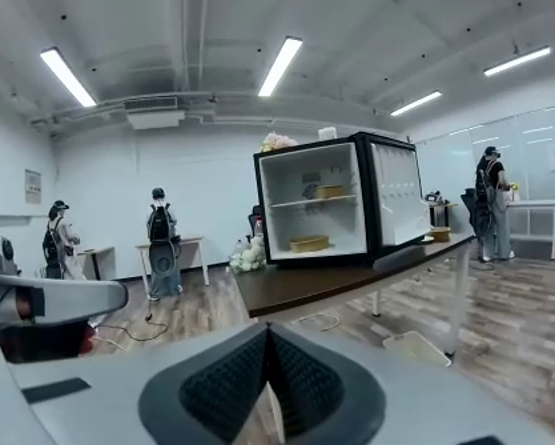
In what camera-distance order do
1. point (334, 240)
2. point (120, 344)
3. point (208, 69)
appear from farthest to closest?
point (208, 69) > point (120, 344) > point (334, 240)

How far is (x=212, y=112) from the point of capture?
3352mm

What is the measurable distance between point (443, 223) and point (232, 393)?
209.20 inches

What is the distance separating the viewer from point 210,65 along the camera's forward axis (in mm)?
2874

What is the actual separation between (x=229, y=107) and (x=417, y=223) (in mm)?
3907

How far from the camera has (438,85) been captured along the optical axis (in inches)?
140.46

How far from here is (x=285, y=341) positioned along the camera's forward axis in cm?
9.1

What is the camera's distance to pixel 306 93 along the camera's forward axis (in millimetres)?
4134

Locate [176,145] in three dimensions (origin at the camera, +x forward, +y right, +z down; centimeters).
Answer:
(353.2, -196.5, -150.2)

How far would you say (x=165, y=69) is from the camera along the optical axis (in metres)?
2.551

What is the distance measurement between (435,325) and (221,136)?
427.5 centimetres

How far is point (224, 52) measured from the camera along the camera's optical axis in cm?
264.4

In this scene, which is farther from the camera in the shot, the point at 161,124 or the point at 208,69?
the point at 161,124

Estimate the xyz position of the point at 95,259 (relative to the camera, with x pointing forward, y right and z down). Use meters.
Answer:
(2.894, -3.360, 0.667)

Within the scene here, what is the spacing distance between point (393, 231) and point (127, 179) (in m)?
4.266

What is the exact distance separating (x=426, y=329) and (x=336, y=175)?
1.385 meters

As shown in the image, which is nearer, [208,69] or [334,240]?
[334,240]

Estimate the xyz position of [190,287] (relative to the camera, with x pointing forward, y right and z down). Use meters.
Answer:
(2.910, -1.355, 1.013)

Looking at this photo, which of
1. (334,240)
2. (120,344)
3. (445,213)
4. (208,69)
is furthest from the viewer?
(445,213)

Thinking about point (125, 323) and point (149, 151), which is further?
point (149, 151)

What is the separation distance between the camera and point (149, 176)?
3.397 meters

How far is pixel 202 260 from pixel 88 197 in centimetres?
261.3

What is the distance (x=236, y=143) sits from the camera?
12.590 feet
